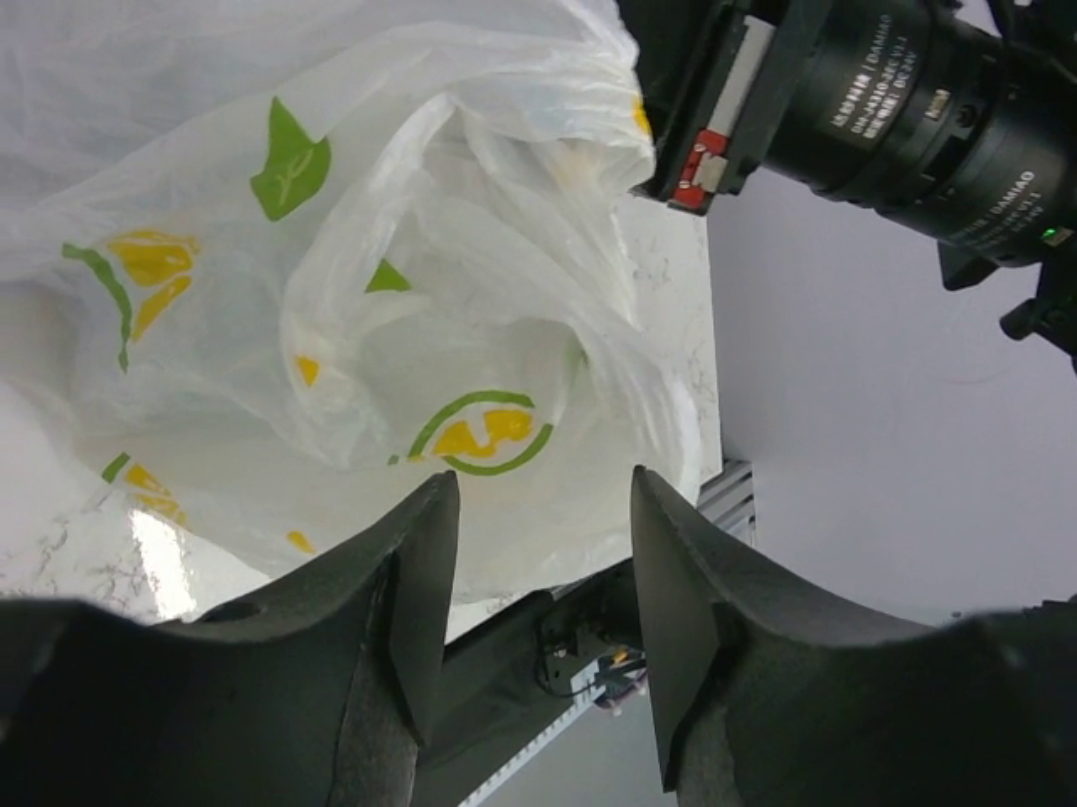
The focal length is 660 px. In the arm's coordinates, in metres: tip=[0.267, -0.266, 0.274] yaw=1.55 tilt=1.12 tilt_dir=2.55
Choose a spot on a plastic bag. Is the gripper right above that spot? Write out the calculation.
Plastic bag: at (312, 247)
Going straight down, the gripper lands at: (328, 462)
Error right in the picture ≈ -0.030 m
Error up in the picture ≈ 0.057 m
Picture right, in the arm's axes = (cos(yaw), sin(yaw)) = (cos(1.55), sin(1.55)) = (0.021, 1.000)
Picture up, in the arm's axes = (-sin(yaw), cos(yaw)) = (-1.000, 0.021)
Move = error right × picture right + error up × picture up = -0.030 × (0.021, 1.000) + 0.057 × (-1.000, 0.021) = (-0.058, -0.029) m
Goal = tip + move = (0.267, -0.266) + (-0.058, -0.029) = (0.209, -0.295) m
Length of the move = √((-0.058)² + (-0.029)²) = 0.065 m
Lined up (within 0.02 m)? 0.065 ≥ 0.02, so no
